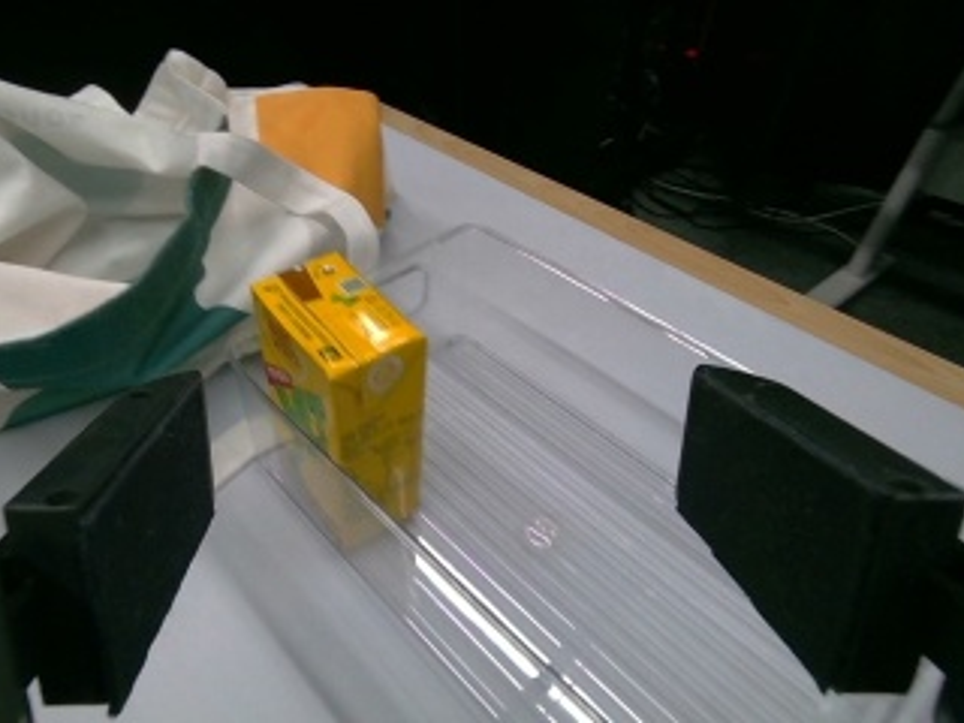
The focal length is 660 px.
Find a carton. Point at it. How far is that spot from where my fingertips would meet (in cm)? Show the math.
Where the fingertips would meet: at (442, 399), depth ≈ 11.2 cm
Carton: at (344, 378), depth ≈ 22.4 cm
Forward = object depth - fingertip depth = 22.4 - 11.2 = 11.2 cm
Right of the fingertips ≈ -2.4 cm
Down from the fingertips ≈ -0.1 cm
Distance = sqrt(forward^2 + right^2 + down^2) = sqrt(11.2^2 + (-2.4)^2 + (-0.1)^2) = 11.5 cm
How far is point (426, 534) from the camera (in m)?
0.30
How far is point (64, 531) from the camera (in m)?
0.06
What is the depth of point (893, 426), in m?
0.36
